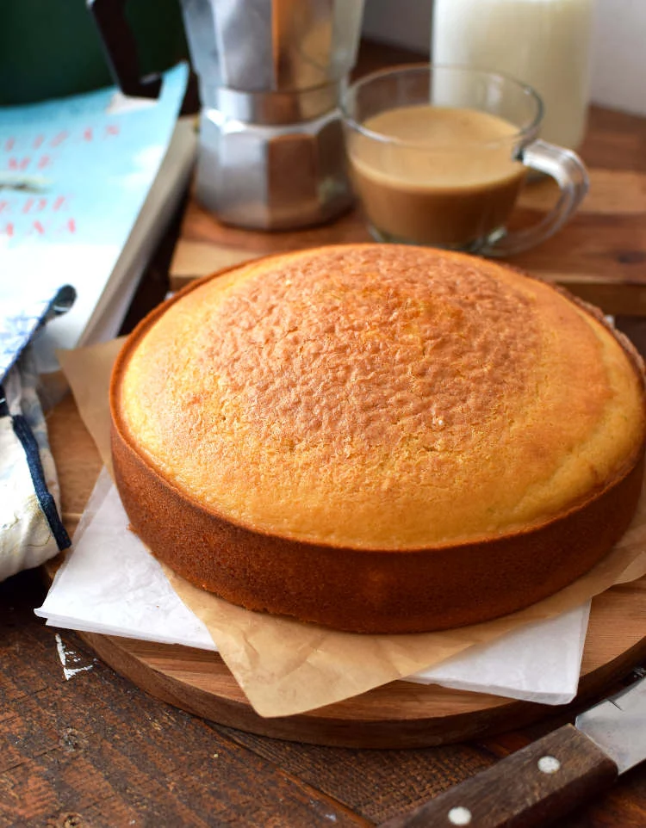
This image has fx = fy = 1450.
How far from the camera would you say the glass cup handle at (x=562, y=207) is? Approx. 0.664 metres
Please compare the glass coffee cup and the white paper sheet and say which is nearer to the camera. The white paper sheet
Give the 3D distance separating the white paper sheet at (x=160, y=616) and the glass cup handle at (x=562, y=207). Approx. 0.282 metres
Give me the range from the camera to the surface at (x=641, y=0). Approx. 0.787 metres
what depth is the surface at (x=79, y=571) at Approx. 0.523 metres
Would the surface at (x=325, y=416) be more than 0.7 metres from the camera in this shot? No
